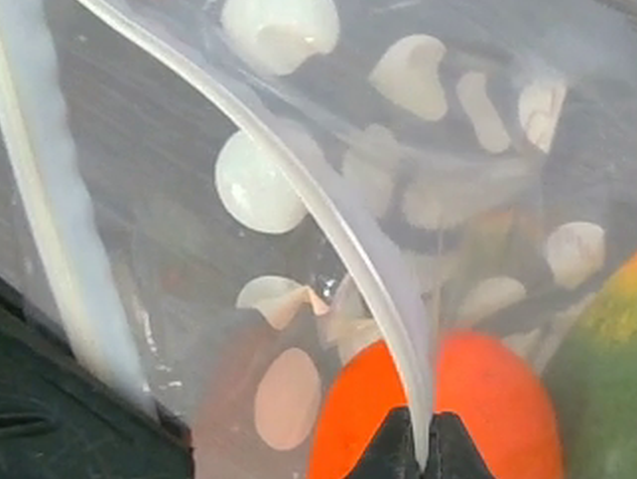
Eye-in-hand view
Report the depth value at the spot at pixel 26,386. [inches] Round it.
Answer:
I'd say 6 in.
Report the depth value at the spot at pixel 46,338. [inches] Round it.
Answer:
I'd say 7 in.
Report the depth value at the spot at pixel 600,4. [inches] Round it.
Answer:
I'd say 13 in.
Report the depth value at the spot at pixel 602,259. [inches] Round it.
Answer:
I'd say 12 in.
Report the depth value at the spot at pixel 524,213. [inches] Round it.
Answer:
I'd say 13 in.
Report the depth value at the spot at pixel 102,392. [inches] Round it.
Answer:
I'd say 7 in.
